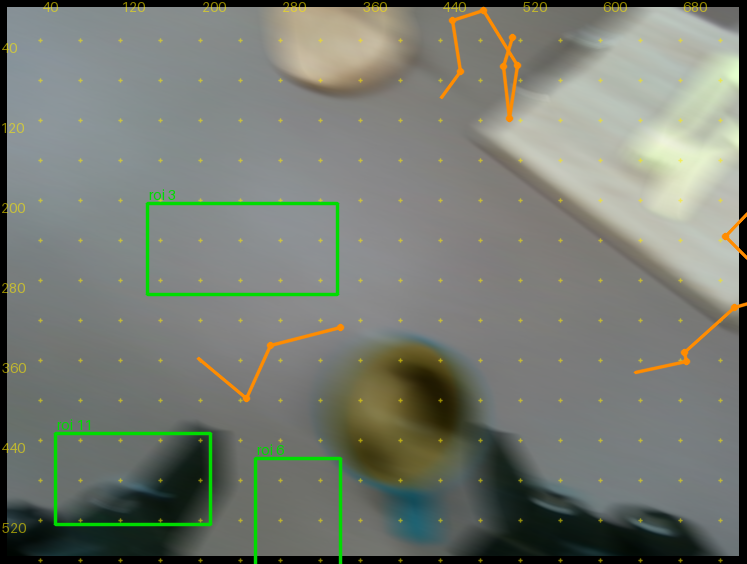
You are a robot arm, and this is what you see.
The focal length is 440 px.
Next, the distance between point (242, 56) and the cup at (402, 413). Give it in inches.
17.4 inches

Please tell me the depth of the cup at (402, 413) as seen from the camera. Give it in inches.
12.9 inches

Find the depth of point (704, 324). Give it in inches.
12.8 inches

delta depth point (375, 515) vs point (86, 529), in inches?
8.2 inches

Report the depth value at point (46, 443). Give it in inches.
14.0 inches

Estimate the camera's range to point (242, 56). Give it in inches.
20.2 inches

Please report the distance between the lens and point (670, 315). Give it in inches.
13.1 inches

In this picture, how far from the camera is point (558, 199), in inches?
15.0 inches

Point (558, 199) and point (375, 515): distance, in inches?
11.5 inches

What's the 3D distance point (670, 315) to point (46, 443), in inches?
19.8 inches

